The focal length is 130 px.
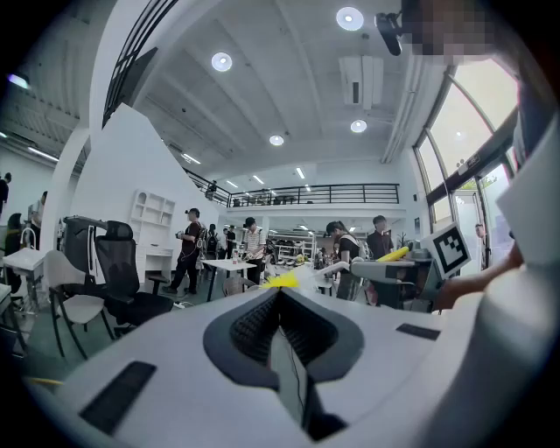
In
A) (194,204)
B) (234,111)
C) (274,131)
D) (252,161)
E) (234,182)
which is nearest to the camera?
(194,204)

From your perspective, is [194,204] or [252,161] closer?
[194,204]

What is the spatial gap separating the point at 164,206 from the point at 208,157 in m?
5.702

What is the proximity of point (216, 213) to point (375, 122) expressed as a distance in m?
6.667

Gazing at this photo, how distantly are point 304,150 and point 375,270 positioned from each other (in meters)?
6.202

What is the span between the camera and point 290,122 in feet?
14.624

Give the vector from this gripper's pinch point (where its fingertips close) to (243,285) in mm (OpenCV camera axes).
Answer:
(-474, 787, 1503)

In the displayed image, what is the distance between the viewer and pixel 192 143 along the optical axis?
561.7 centimetres

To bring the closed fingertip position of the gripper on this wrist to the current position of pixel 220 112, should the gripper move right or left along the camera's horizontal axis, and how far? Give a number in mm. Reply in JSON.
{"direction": "left", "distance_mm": 2362}

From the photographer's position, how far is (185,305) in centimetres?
157.3

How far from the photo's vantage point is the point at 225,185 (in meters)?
9.043

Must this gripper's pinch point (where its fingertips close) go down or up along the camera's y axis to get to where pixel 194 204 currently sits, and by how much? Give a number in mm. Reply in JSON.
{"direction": "up", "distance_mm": 569}

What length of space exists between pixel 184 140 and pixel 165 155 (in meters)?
4.315

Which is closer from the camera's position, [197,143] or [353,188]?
[353,188]

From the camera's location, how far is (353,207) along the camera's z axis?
415.6 centimetres

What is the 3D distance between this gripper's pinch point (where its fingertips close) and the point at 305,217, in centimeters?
493.6

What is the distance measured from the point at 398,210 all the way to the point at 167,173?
693.5 centimetres

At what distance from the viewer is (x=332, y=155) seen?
4.968m

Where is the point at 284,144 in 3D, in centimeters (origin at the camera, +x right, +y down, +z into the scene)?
(26.9, -361.3, 563.5)

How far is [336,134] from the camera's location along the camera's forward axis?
451.5cm

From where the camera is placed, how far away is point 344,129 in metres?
4.184

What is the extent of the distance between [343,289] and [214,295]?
227.0 centimetres

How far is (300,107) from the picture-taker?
374.9cm

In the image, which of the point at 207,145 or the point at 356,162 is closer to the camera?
the point at 356,162

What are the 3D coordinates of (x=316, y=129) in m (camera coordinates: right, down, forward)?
(1.502, -3.764, 4.576)

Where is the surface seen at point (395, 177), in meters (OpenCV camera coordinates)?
(4.428, -1.721, 3.937)

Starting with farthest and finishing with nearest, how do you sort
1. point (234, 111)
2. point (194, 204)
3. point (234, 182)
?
point (234, 182), point (234, 111), point (194, 204)
